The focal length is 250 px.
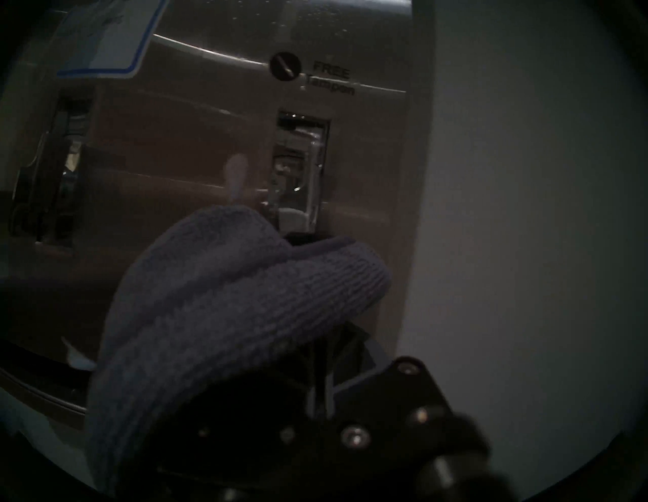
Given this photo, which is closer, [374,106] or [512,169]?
[374,106]

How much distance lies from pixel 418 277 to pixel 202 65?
206 mm

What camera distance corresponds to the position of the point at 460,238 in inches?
8.32

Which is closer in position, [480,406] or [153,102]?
[153,102]

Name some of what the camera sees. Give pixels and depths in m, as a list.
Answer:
- cloth (228, 297): 0.063 m

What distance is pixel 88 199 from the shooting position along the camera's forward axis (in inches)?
3.97

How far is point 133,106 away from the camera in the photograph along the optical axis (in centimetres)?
10.1

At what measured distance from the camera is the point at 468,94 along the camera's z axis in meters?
0.200

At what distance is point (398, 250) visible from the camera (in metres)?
0.198

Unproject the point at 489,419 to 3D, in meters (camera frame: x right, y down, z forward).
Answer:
(0.206, 0.207, 0.251)

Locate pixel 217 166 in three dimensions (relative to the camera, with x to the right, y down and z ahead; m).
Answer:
(-0.048, -0.039, 0.113)

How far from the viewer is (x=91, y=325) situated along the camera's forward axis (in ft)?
0.350

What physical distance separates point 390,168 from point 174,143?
0.358 ft

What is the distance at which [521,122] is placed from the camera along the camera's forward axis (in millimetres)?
217

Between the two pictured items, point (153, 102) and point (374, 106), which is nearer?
point (153, 102)

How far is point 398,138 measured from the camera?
12.9 cm

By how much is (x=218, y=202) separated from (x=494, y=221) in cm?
23.8

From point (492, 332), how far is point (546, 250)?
11.6 centimetres
